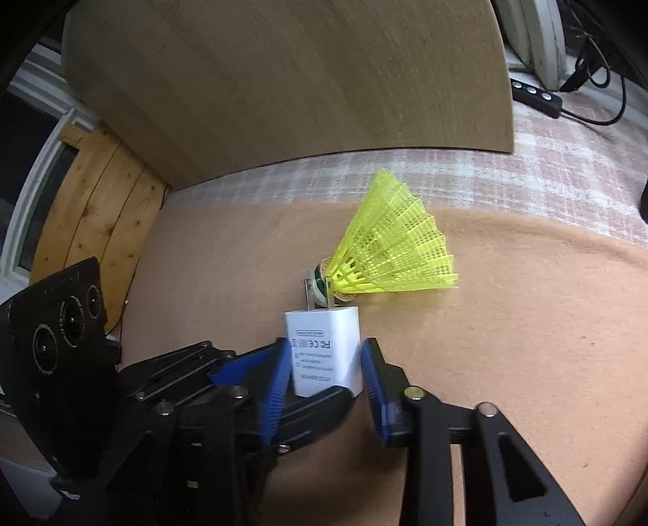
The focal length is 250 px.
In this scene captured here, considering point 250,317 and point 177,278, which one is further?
point 177,278

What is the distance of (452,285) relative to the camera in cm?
11.5

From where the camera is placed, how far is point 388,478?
3.96 inches

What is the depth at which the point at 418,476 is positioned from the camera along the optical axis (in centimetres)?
4.4

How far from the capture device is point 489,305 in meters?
0.105

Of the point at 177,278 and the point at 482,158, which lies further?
the point at 177,278

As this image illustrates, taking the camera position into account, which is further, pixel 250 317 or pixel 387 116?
pixel 250 317

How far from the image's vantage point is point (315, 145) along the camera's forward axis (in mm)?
214

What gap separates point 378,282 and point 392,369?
0.042m

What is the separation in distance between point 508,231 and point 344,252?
0.299 ft

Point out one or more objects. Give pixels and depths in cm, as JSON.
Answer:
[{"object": "tan mat", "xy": [506, 344], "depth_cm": 9.4}, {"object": "charger", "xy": [324, 348], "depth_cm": 11.4}, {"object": "yellow birdie", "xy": [389, 247], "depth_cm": 11.2}]

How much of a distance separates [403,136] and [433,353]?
0.505 ft

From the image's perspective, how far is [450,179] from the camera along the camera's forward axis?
13.8cm

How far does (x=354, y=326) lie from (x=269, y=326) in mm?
80

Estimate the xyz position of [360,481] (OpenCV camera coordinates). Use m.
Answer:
(0.019, 0.113, 0.107)

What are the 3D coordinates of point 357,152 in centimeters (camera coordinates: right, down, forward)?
(2.6, -10.9, 19.1)

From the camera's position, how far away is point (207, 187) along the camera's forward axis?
342 millimetres

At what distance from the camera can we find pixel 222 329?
20.8 centimetres
